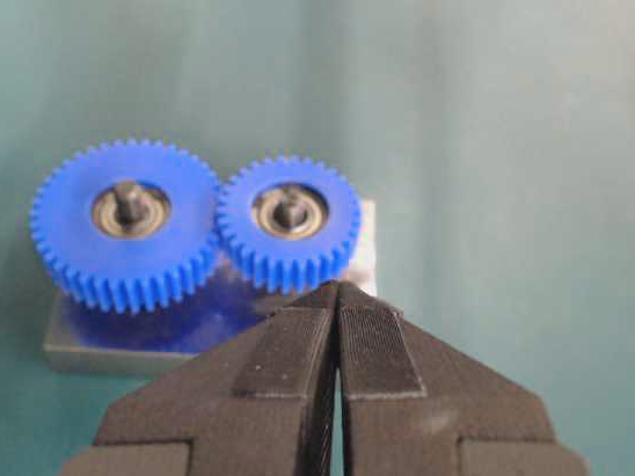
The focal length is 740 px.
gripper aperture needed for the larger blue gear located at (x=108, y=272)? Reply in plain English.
It's about 0.075 m across.
